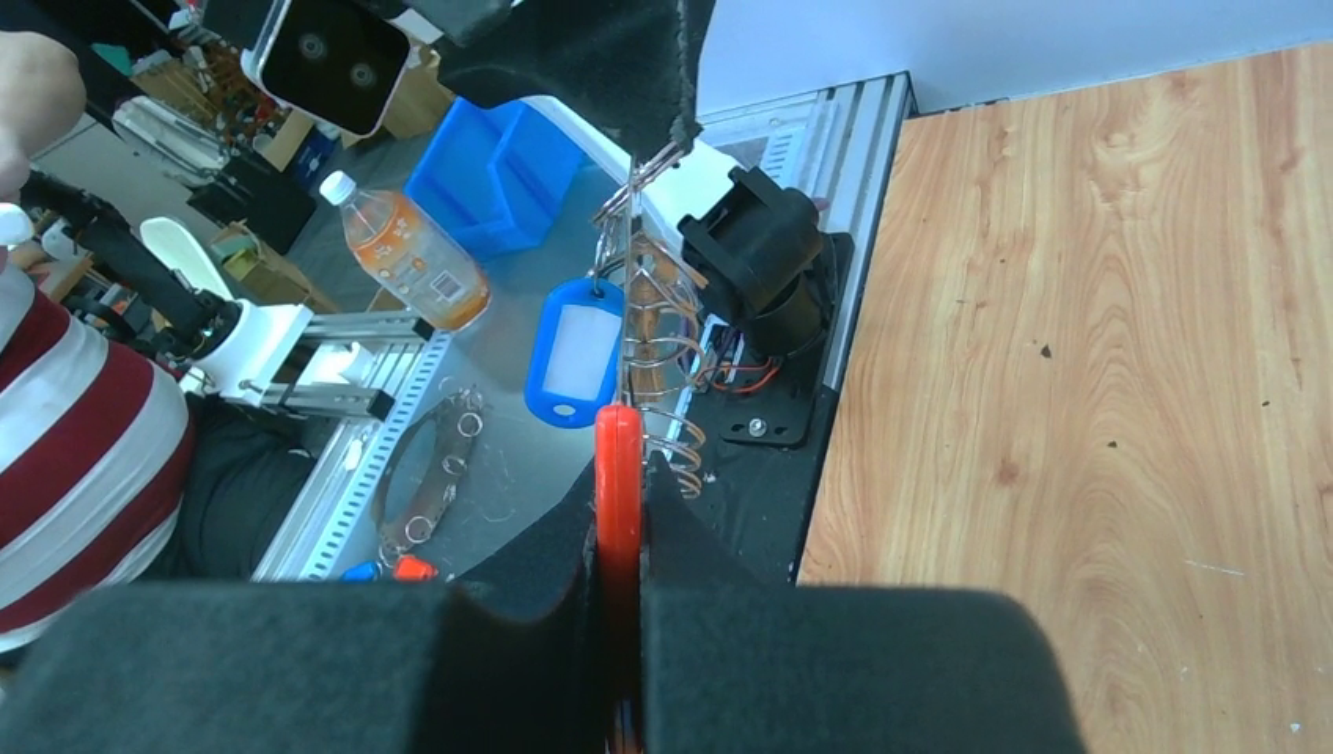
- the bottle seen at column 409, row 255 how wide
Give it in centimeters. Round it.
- Around 8 centimeters.
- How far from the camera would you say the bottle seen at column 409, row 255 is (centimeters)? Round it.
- Around 69 centimeters.
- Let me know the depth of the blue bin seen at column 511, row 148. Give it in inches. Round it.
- Around 29 inches.
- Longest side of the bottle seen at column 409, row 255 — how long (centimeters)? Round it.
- Around 20 centimeters.
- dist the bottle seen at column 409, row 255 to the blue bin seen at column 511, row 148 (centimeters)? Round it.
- Around 16 centimeters.
